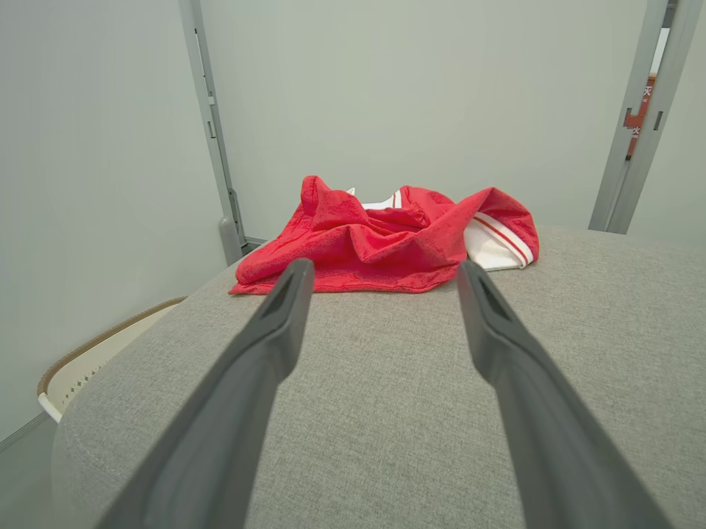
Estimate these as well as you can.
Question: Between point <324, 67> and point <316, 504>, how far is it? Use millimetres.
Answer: 868

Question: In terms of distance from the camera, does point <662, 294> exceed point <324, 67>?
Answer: Nope.

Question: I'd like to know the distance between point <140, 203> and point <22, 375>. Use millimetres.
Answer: 334

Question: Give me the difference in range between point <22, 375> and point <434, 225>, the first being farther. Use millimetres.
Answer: 226

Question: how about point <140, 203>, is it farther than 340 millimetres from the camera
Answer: Yep.

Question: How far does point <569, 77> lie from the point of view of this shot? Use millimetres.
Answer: 654

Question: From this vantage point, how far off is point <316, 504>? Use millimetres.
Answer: 219

